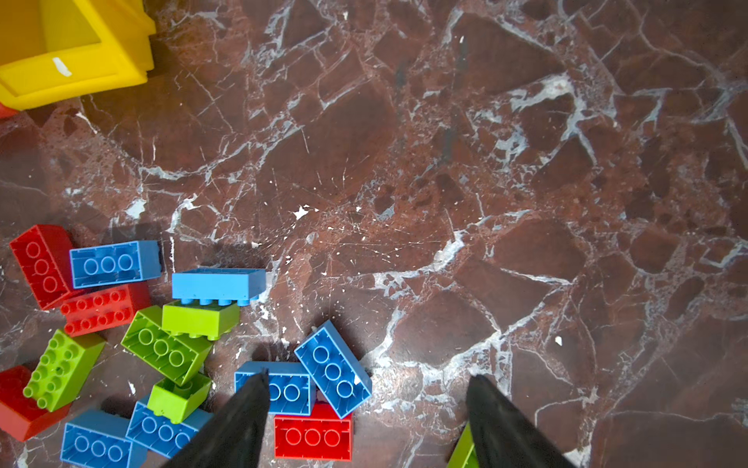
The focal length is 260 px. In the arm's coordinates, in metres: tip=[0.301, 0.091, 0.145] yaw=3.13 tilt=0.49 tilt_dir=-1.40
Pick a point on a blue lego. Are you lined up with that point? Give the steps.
Blue lego: at (333, 369)
Going straight down, the gripper lands at: (376, 299)
Error right in the picture ~ -0.034 m
Error up in the picture ~ -0.050 m
Picture right, in the arm's axes = (cos(yaw), sin(yaw)) = (cos(3.13), sin(3.13)) = (-1.000, 0.012)
Picture up, in the arm's axes = (-sin(yaw), cos(yaw)) = (-0.012, -1.000)
Move = error right * picture right + error up * picture up = -0.034 * (-1.000, 0.012) + (-0.050) * (-0.012, -1.000) = (0.035, 0.050) m
Target = tip + move = (0.301, 0.091) + (0.035, 0.050) = (0.336, 0.141) m
Length of the move = sqrt(0.035**2 + 0.050**2) = 0.061 m
Lined up (within 0.02 m)? 0.061 >= 0.02, so no
